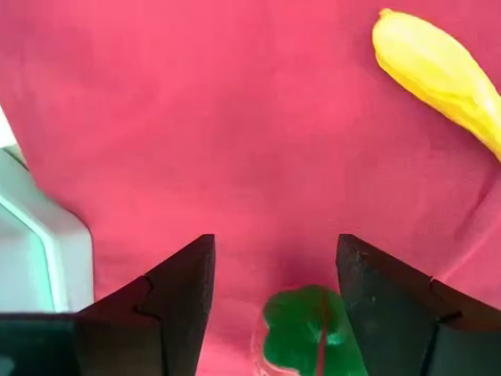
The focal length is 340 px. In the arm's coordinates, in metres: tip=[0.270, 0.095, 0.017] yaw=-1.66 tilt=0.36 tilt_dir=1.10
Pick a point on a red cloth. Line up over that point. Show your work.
Red cloth: at (222, 124)
Where the gripper would land: (289, 235)
Offset right in the picture ≈ -0.024 m
Offset up in the picture ≈ 0.040 m
Picture right, in the arm's axes = (cos(yaw), sin(yaw)) = (cos(-1.66), sin(-1.66)) = (-0.089, -0.996)
Picture up, in the arm's axes = (-sin(yaw), cos(yaw)) = (0.996, -0.089)
Move = offset right · picture right + offset up · picture up = -0.024 · (-0.089, -0.996) + 0.040 · (0.996, -0.089) = (0.042, 0.020) m
Goal = tip + move = (0.270, 0.095) + (0.042, 0.020) = (0.312, 0.115) m
Length of the move = √(0.042² + 0.020²) = 0.047 m
Lined up already (within 0.02 m)? 0.047 ≥ 0.02, so no
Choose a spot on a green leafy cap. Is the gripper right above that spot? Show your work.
Green leafy cap: at (305, 333)
Where the gripper would land: (289, 235)
Offset right in the picture ≈ 0.012 m
Offset up in the picture ≈ -0.020 m
Picture right, in the arm's axes = (cos(yaw), sin(yaw)) = (cos(-1.66), sin(-1.66)) = (-0.089, -0.996)
Picture up, in the arm's axes = (-sin(yaw), cos(yaw)) = (0.996, -0.089)
Move = offset right · picture right + offset up · picture up = 0.012 · (-0.089, -0.996) + (-0.020) · (0.996, -0.089) = (-0.021, -0.010) m
Goal = tip + move = (0.270, 0.095) + (-0.021, -0.010) = (0.249, 0.085) m
Length of the move = √((-0.021)² + (-0.010)²) = 0.023 m
Lined up (within 0.02 m)? 0.023 ≥ 0.02, so no
